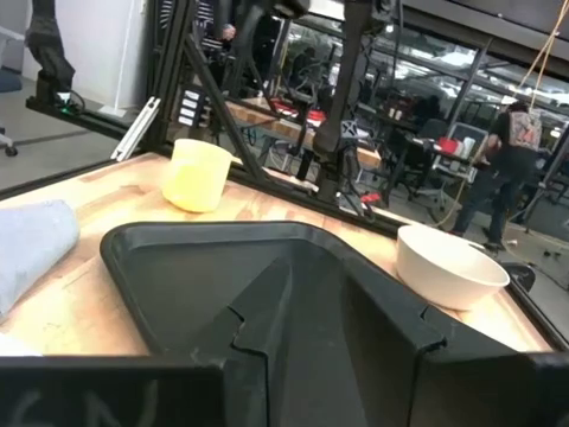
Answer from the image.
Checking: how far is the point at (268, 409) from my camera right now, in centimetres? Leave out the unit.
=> 6.6
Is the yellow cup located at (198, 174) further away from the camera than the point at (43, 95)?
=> no
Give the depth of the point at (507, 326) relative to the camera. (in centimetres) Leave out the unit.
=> 55.4
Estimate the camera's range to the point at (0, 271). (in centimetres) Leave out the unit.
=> 29.2
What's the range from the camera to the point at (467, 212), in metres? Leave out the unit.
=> 3.627
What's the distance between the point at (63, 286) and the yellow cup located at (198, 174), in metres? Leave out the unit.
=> 0.252
